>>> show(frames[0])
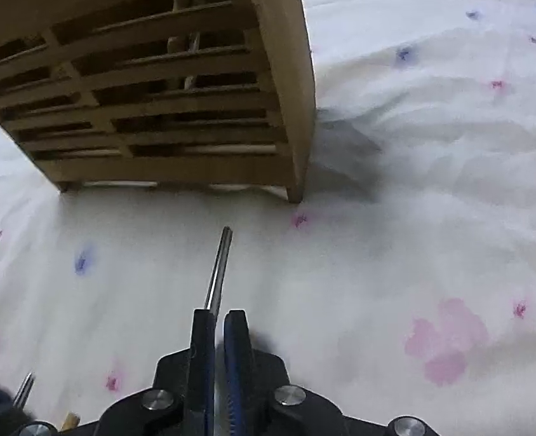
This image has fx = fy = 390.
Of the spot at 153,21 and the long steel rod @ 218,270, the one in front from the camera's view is the spot at 153,21.
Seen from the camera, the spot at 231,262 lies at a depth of 0.155 meters.
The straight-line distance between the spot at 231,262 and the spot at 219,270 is 0.005 meters.
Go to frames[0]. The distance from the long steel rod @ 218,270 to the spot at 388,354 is 0.073 meters.
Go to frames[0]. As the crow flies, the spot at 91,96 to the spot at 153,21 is 0.049 meters.
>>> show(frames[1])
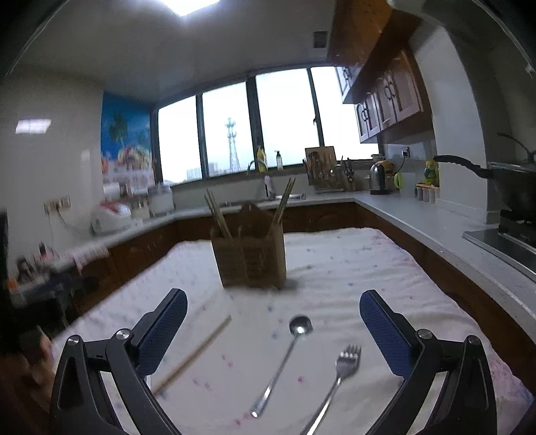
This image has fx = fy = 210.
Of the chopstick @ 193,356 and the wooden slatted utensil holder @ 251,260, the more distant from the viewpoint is the wooden slatted utensil holder.
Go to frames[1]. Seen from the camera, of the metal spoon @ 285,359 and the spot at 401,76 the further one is the spot at 401,76.
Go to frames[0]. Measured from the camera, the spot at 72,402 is 0.130 meters away.
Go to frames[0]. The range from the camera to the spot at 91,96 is 0.136 meters.
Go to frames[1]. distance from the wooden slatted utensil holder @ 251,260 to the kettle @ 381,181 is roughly 1.313 meters
